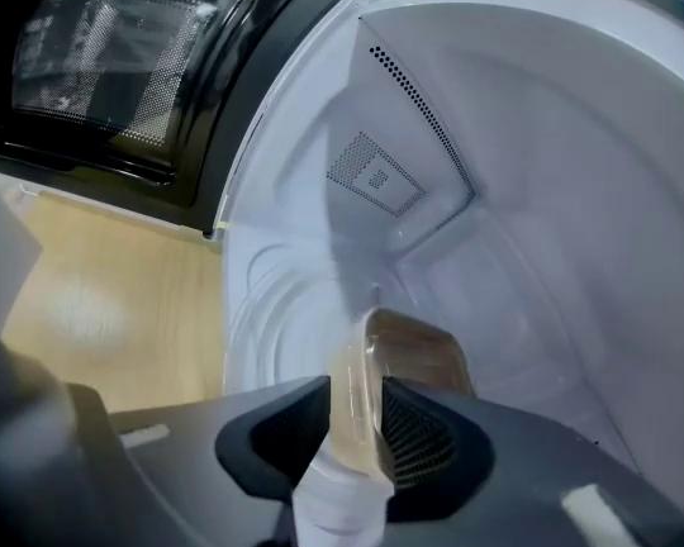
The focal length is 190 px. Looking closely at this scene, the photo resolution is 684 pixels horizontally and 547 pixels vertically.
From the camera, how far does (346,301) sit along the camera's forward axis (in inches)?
8.03

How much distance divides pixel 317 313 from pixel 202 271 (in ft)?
0.390

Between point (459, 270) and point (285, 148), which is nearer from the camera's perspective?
point (285, 148)

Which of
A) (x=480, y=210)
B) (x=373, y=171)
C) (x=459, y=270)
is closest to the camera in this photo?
(x=373, y=171)

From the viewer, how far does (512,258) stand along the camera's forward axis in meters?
0.211

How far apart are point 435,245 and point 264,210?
0.825 feet

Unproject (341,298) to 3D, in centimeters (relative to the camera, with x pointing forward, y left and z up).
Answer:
(20.2, 0.1, -2.6)

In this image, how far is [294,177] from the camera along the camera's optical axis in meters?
0.161

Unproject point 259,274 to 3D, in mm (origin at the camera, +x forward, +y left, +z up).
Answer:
(156, 70, 0)

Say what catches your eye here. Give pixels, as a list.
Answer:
- clear container (414,343)

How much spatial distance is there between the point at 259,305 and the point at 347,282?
0.354 ft

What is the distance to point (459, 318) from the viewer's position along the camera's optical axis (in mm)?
266

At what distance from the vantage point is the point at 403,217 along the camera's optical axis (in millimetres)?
262

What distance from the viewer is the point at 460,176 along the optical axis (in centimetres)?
19.7

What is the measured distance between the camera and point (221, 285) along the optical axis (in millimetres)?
170

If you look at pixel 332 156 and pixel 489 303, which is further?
pixel 489 303

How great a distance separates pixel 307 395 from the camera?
73mm

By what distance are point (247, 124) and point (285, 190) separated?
6.4cm
